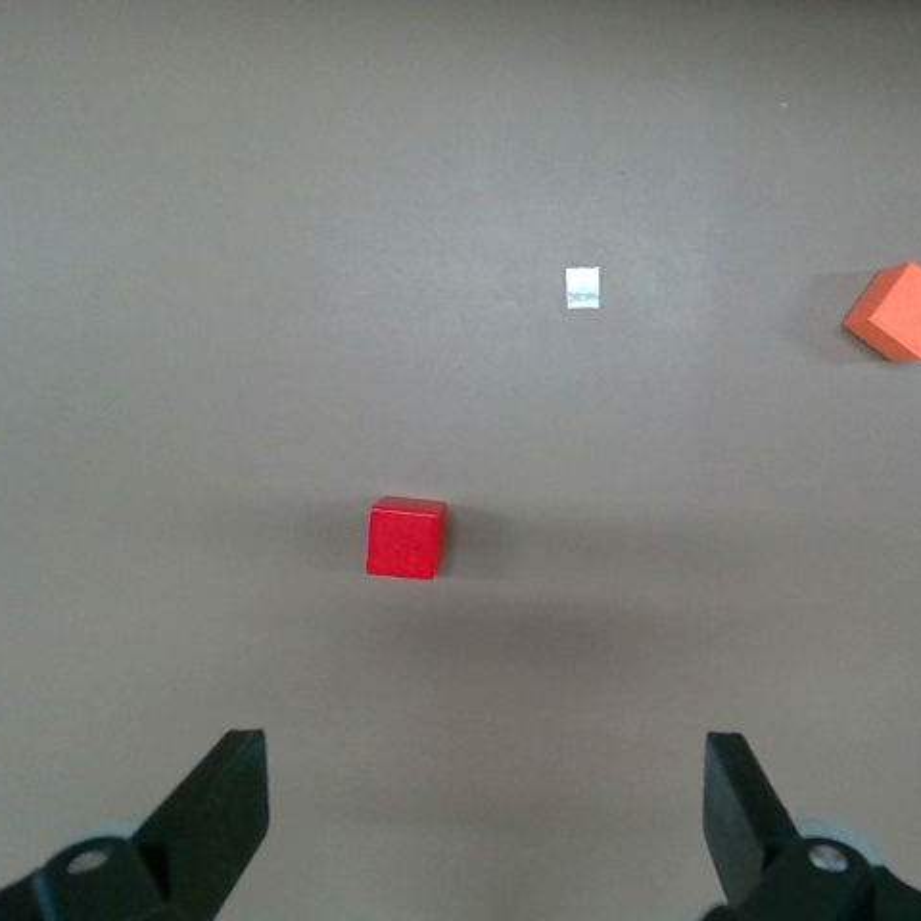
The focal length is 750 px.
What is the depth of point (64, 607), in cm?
58.3
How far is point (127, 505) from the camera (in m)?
0.572
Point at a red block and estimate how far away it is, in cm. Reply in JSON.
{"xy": [403, 526], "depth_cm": 52.6}
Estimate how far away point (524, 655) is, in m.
0.587
